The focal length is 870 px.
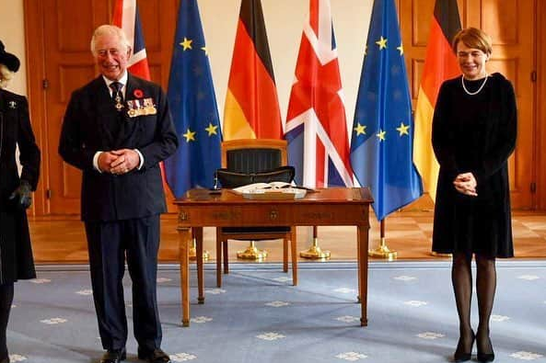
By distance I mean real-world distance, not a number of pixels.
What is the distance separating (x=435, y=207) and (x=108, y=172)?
148 cm

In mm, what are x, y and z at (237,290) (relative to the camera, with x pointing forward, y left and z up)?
(5461, 222, -683)

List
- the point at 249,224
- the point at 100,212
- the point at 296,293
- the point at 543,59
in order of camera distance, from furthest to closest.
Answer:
the point at 543,59
the point at 296,293
the point at 249,224
the point at 100,212

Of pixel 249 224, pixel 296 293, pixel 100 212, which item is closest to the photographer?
pixel 100 212

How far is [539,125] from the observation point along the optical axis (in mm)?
8188

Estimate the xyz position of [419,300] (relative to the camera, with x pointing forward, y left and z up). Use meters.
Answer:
(5.09, -0.86, -0.71)

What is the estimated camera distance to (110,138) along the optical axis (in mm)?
3871

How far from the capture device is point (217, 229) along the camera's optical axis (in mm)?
5310

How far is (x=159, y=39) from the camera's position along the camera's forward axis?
8346mm

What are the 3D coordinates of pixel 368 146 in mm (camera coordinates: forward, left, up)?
(6394, -711, 259)

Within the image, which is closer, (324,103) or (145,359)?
(145,359)

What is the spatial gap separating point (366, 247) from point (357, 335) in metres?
0.46

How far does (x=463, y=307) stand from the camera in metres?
3.90

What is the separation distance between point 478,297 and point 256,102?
3128mm

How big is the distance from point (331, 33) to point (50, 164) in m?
3.46

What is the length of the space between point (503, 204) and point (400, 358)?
87 cm

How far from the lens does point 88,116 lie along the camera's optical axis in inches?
153

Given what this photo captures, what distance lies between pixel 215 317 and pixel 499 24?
468 cm

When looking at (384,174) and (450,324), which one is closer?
(450,324)

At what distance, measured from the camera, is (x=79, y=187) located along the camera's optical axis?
862 cm

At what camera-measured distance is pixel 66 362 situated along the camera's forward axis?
4.10 m

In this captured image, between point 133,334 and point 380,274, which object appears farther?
point 380,274

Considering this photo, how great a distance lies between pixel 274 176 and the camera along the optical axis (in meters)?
5.06
